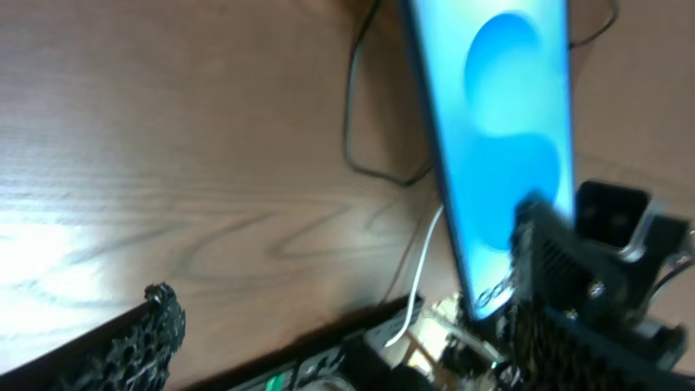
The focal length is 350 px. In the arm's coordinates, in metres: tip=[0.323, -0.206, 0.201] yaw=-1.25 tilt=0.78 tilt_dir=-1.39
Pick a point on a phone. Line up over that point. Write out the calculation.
Phone: pixel (489, 47)
Going straight down, the gripper lands at: (121, 123)
Error right in the picture ≈ 0.081 m
Error up in the picture ≈ 0.060 m
Picture right, in the arm's axes = (cos(yaw), sin(yaw)) = (cos(-1.25), sin(-1.25)) = (0.315, -0.949)
Picture up, in the arm's axes = (-sin(yaw), cos(yaw)) = (0.949, 0.315)
Move = error right × picture right + error up × picture up = 0.081 × (0.315, -0.949) + 0.060 × (0.949, 0.315) = (0.082, -0.058) m
Goal = tip + move = (0.323, -0.206) + (0.082, -0.058) = (0.405, -0.264) m
Length of the move = √(0.082² + (-0.058)²) = 0.100 m
Already lined up (within 0.02 m)? 0.100 ≥ 0.02, so no
